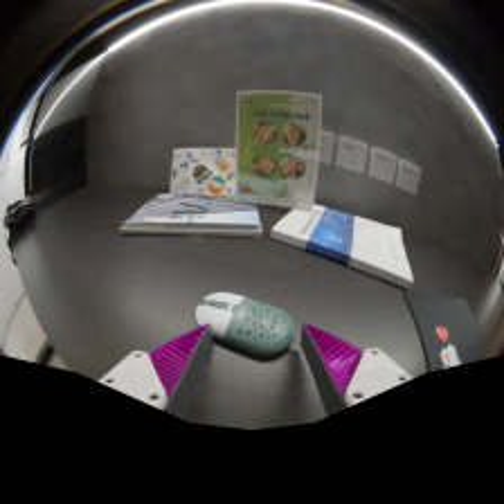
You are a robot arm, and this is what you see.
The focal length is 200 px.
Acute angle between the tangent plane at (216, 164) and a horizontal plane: 75 degrees
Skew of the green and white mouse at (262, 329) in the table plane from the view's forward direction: 75 degrees
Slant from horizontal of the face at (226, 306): 15 degrees
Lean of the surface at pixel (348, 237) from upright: 88 degrees
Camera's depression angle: 32 degrees
